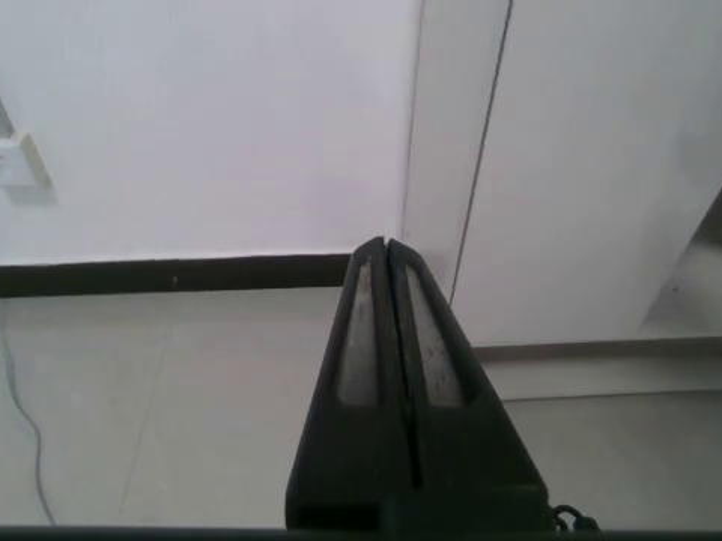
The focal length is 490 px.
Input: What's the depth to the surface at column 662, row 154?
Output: roughly 20 inches
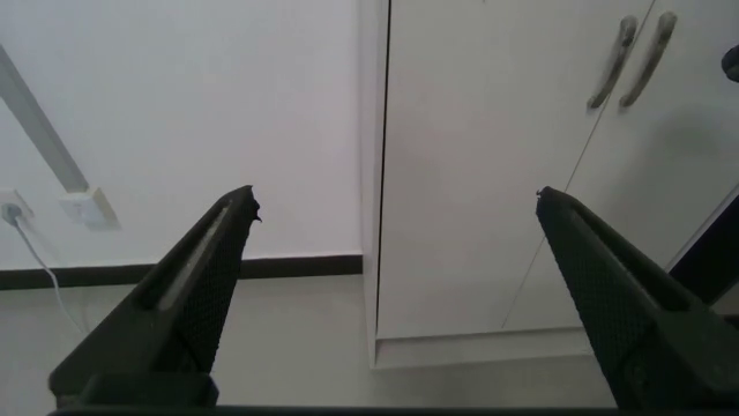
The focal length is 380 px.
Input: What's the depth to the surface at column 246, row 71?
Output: roughly 27 inches
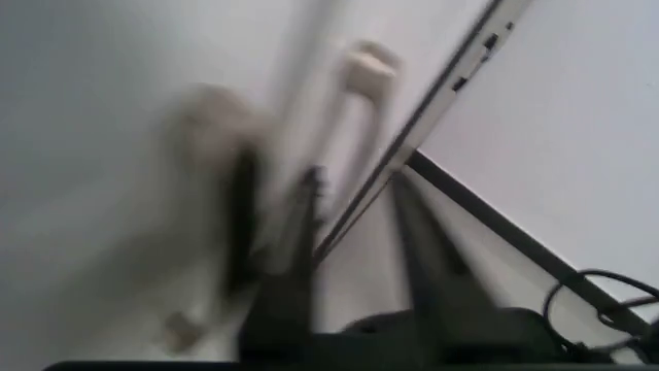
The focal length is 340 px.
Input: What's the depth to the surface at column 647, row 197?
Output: roughly 36 inches
